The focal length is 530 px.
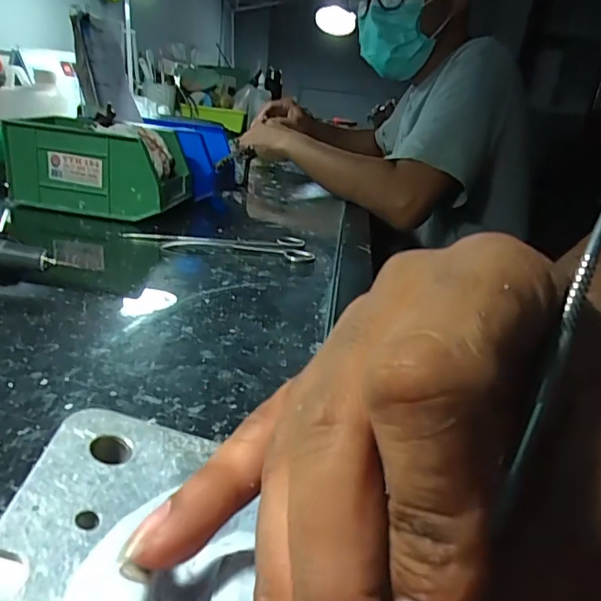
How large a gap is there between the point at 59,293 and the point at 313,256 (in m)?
0.22

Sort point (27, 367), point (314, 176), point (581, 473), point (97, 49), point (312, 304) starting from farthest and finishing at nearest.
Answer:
point (314, 176) → point (97, 49) → point (312, 304) → point (27, 367) → point (581, 473)

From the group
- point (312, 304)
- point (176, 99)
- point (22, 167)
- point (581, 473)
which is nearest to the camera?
point (581, 473)

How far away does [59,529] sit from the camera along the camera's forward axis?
114 mm

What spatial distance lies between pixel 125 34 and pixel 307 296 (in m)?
1.21

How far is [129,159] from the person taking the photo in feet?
1.69

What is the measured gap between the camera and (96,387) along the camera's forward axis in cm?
26.0

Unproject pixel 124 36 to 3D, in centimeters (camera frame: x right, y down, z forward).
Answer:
(-44.0, -65.9, 129.9)

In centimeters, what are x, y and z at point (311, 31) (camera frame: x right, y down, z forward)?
(4.8, -124.9, 244.1)

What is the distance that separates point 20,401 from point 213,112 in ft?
4.80

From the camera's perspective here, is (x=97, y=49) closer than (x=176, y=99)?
Yes

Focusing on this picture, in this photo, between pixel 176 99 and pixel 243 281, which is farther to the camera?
pixel 176 99

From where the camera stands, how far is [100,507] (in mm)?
123

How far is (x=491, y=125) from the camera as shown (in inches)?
31.92

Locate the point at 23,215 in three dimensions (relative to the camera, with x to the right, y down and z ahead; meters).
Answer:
(-0.290, -0.089, 0.546)

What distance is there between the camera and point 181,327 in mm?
330

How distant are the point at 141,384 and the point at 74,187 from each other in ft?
1.13

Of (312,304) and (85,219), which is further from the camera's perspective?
(85,219)

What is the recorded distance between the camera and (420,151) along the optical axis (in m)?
0.73

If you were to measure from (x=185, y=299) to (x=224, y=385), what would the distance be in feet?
0.37

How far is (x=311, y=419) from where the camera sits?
0.324ft

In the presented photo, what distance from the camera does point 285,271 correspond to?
451 millimetres
